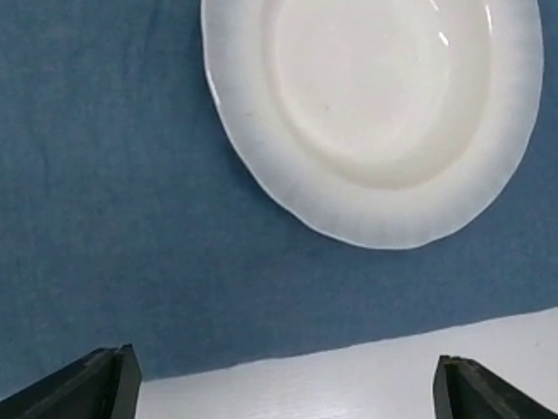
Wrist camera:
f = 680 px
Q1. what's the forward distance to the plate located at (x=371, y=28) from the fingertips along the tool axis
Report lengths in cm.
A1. 27.3 centimeters more.

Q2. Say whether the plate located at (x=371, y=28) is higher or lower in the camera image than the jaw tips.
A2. In the camera image, the plate located at (x=371, y=28) appears higher than the jaw tips.

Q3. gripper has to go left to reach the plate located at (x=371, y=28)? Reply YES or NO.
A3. NO

